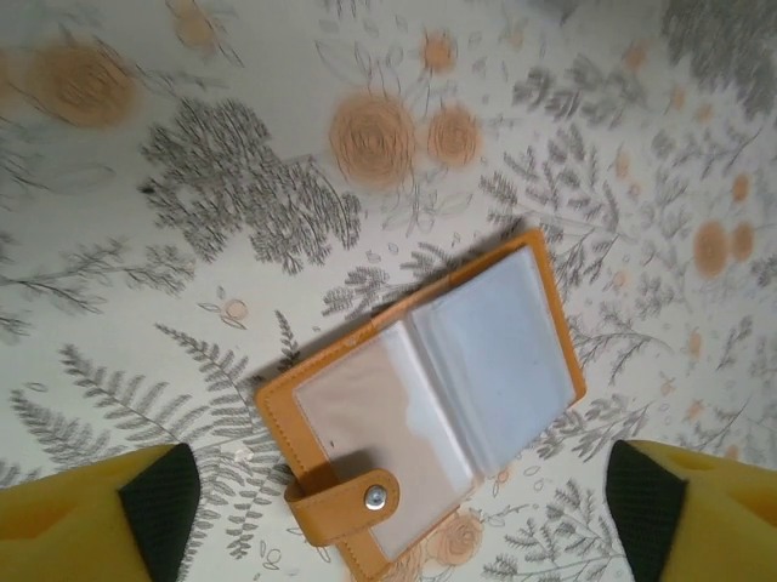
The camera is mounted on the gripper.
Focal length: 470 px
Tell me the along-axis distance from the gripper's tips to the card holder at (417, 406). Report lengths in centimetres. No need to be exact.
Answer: 10 centimetres
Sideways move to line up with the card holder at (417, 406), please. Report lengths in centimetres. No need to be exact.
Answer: 1 centimetre to the right
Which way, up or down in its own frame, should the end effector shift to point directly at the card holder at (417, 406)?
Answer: down
